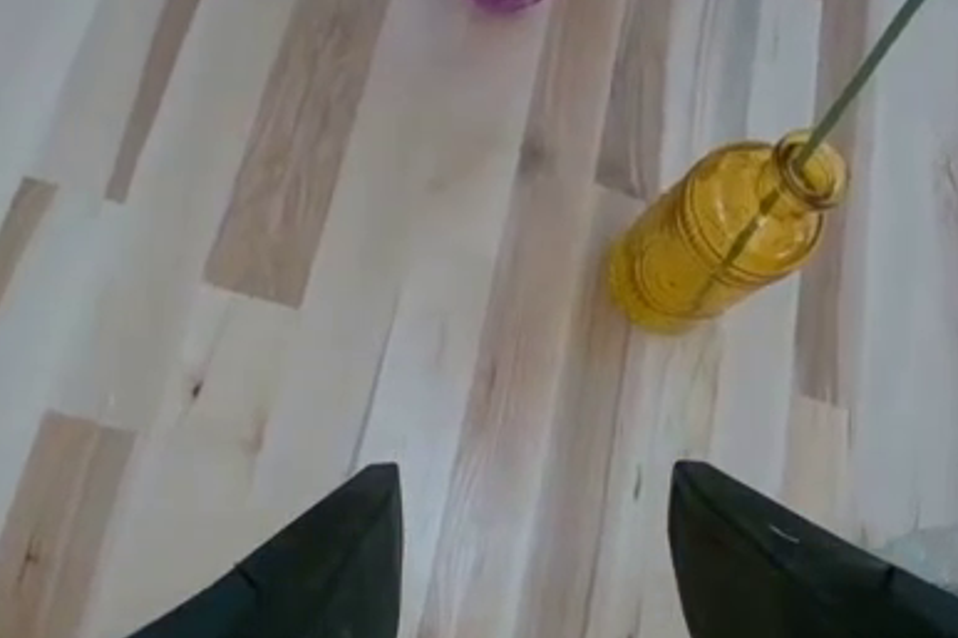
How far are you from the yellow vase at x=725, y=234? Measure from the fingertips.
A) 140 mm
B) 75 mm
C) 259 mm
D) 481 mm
C
